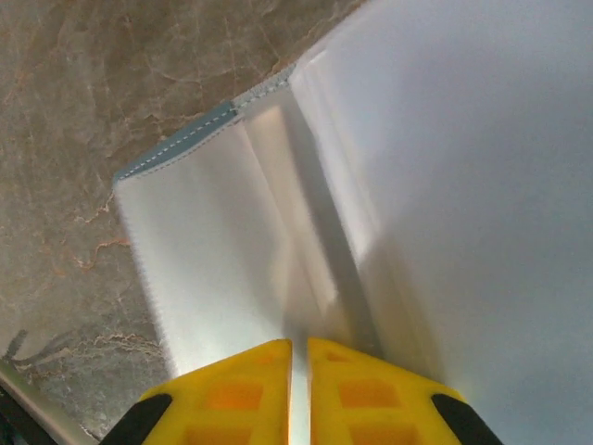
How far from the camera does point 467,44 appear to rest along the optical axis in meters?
0.068

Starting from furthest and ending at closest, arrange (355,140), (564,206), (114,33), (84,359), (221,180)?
(84,359)
(114,33)
(221,180)
(355,140)
(564,206)

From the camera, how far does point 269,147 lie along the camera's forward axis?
3.82 inches

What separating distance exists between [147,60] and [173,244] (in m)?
0.064

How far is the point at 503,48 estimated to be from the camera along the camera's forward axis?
6.5 centimetres

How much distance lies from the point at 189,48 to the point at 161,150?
35mm

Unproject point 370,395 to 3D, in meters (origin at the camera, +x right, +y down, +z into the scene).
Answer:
(0.014, 0.035, 0.072)

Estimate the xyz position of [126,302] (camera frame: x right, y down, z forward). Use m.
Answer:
(-0.073, 0.035, 0.151)

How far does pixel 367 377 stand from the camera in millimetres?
71

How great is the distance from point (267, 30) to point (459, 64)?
50 mm

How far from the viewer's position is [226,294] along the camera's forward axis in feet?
0.378

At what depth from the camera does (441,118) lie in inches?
2.85

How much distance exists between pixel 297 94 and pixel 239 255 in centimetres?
4.9

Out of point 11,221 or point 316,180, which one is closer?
point 316,180

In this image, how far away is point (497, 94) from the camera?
0.066 m

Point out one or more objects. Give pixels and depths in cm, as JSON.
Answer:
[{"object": "wallet", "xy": [213, 250], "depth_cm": 11.5}]

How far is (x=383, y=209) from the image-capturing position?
0.272 ft

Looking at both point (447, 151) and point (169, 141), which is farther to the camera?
point (169, 141)
